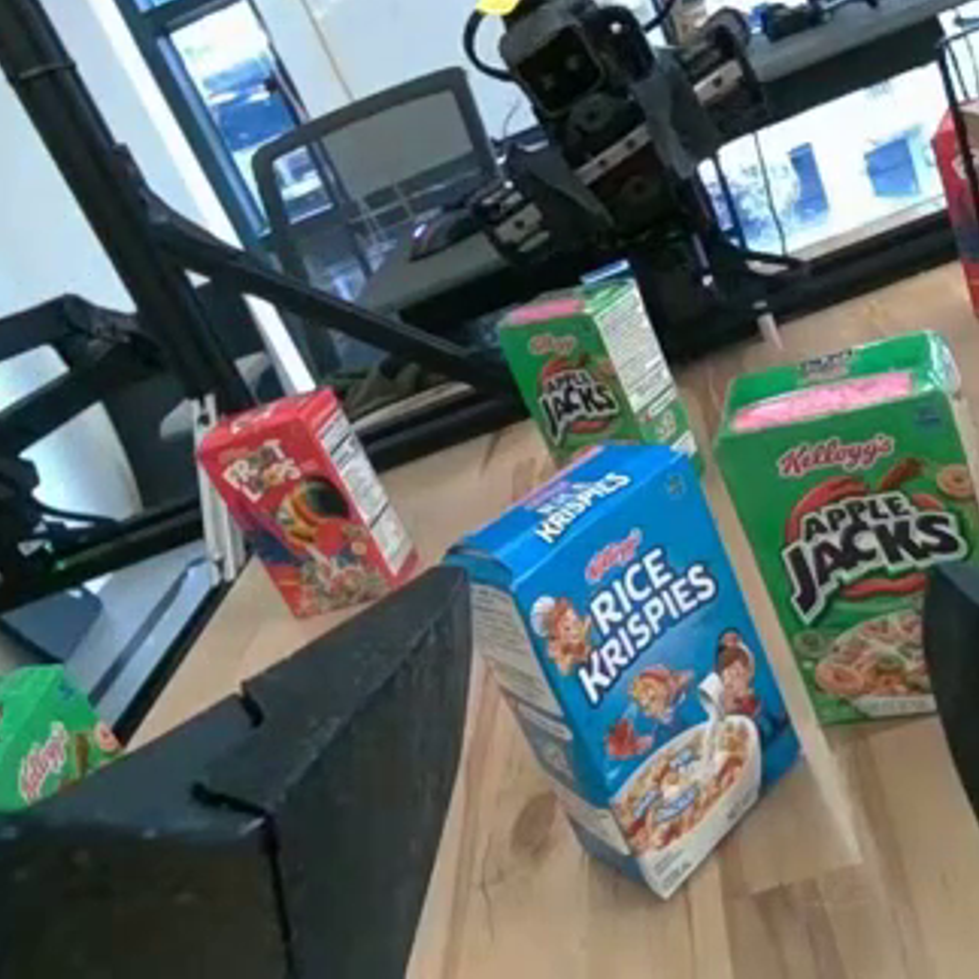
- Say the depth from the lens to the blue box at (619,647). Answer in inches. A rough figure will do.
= 11
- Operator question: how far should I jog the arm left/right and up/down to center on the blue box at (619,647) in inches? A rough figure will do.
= left by 0, down by 4
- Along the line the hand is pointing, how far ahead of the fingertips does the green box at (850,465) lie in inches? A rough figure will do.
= 7
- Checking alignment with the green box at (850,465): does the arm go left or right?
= right
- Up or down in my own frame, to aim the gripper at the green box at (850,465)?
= down
